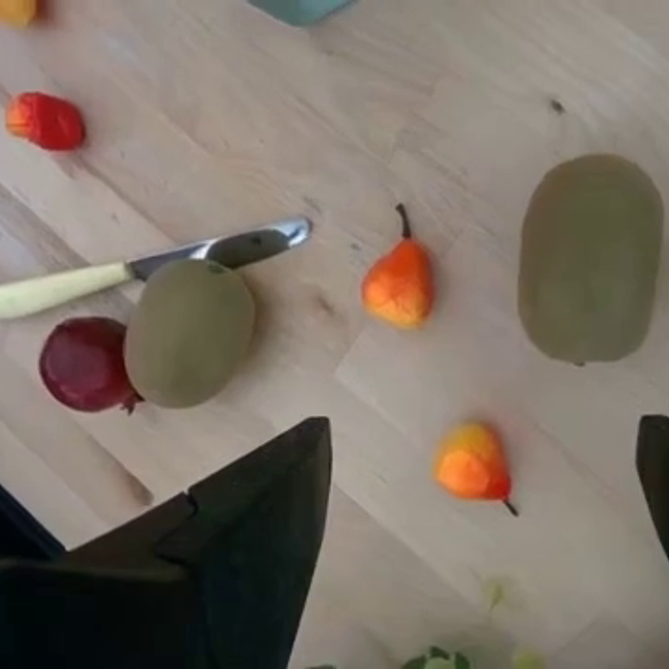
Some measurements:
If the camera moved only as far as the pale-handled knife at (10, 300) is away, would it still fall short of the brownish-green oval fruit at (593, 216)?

no

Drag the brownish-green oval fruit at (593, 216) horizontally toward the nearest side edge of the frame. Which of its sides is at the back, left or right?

left

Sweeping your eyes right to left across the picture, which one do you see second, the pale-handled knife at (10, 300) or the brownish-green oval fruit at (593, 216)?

the pale-handled knife

